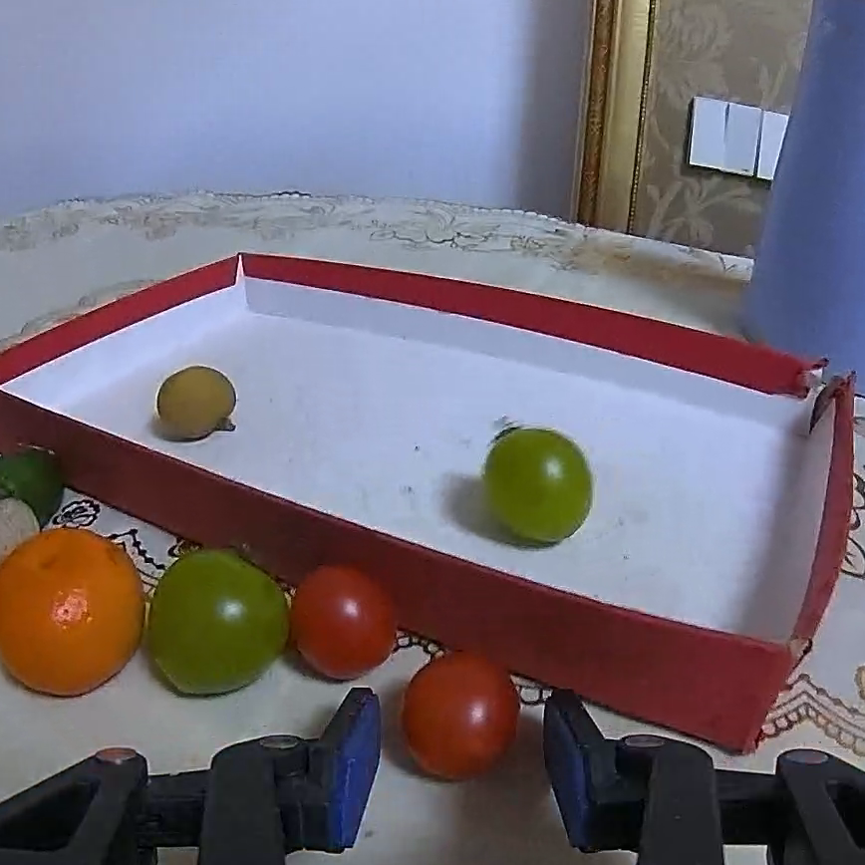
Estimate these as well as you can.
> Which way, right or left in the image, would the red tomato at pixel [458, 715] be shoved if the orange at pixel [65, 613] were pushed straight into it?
Right.
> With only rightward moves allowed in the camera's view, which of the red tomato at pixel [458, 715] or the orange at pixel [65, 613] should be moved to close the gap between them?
The orange.
